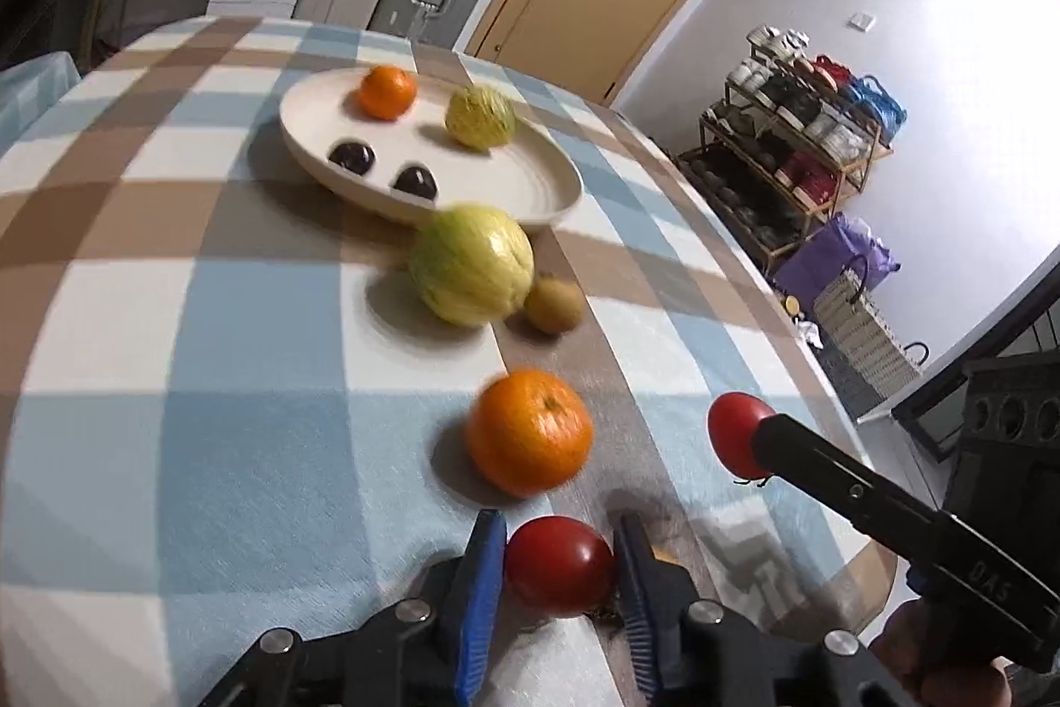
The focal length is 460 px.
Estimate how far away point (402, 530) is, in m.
0.13
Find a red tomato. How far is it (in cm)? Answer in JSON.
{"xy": [558, 565], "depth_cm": 11.8}
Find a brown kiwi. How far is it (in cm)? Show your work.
Pixel: (553, 304)
Edges: (538, 335), (570, 281)
Size in pixels = √((570 - 538)² + (335 - 281)²) = 63 px
Real size ≈ 2.9 cm
Depth = focal length · real size / size in pixels = 460 · 2.9 / 63 = 21.2 cm
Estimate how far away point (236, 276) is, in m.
0.14
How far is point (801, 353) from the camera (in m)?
0.40
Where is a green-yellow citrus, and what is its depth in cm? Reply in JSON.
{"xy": [481, 117], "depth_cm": 25.9}
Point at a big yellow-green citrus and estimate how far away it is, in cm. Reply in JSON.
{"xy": [472, 265], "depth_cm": 15.7}
